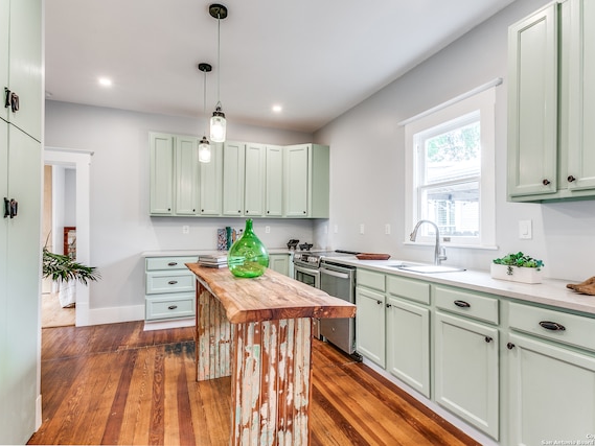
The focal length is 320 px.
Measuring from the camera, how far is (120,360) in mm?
2913

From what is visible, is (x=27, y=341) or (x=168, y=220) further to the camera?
(x=168, y=220)

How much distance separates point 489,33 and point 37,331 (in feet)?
12.1

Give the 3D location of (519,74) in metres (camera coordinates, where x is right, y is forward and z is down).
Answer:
(1.29, 1.85, -0.87)

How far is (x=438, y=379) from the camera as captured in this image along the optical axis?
2.04 metres

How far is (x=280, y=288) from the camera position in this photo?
1586 millimetres

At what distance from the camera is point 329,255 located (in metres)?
3.71

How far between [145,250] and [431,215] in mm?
3589

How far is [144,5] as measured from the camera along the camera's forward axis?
7.28 feet

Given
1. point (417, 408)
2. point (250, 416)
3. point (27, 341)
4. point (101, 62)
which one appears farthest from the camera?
point (101, 62)

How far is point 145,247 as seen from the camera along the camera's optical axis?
4286mm

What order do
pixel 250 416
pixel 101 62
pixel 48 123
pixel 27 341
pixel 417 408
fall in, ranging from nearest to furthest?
pixel 250 416
pixel 27 341
pixel 417 408
pixel 101 62
pixel 48 123

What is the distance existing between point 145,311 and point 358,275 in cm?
258

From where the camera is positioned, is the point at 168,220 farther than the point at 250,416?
Yes

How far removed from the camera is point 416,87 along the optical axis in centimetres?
304

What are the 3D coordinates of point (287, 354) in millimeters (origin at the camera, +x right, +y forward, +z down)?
(-48, 1425, 592)

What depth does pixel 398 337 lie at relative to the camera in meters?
2.40

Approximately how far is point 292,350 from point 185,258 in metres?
2.89

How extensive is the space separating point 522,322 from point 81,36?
3.63 meters

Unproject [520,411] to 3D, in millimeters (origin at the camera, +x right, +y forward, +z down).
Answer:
(1093, 1562, 924)

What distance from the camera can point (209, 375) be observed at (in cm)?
259

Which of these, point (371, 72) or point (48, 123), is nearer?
point (371, 72)

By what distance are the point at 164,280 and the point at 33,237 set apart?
2.10m
